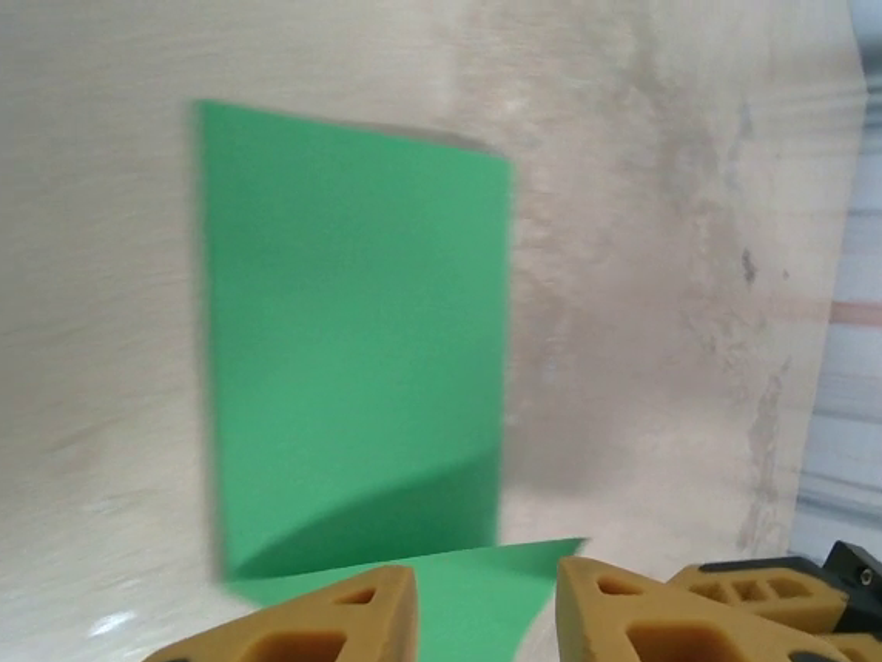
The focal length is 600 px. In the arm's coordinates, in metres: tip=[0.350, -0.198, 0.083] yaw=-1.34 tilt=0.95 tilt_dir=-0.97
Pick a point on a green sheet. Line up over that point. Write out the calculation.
Green sheet: pixel (350, 340)
Going straight down, the gripper lands at: (247, 490)
Error right in the image ≈ 0.030 m
Error up in the image ≈ 0.031 m
Image right, in the arm's axes = (cos(yaw), sin(yaw)) = (cos(-1.34), sin(-1.34)) = (0.229, -0.973)
Image up, in the arm's axes = (-sin(yaw), cos(yaw)) = (0.973, 0.229)
Move = error right · image right + error up · image up = 0.030 · (0.229, -0.973) + 0.031 · (0.973, 0.229) = (0.037, -0.022) m
New position = tip + move = (0.350, -0.198) + (0.037, -0.022) = (0.387, -0.220) m
Distance to move = √(0.037² + (-0.022)²) = 0.043 m
Lined up before moving (within 0.02 m)? 0.043 ≥ 0.02, so no
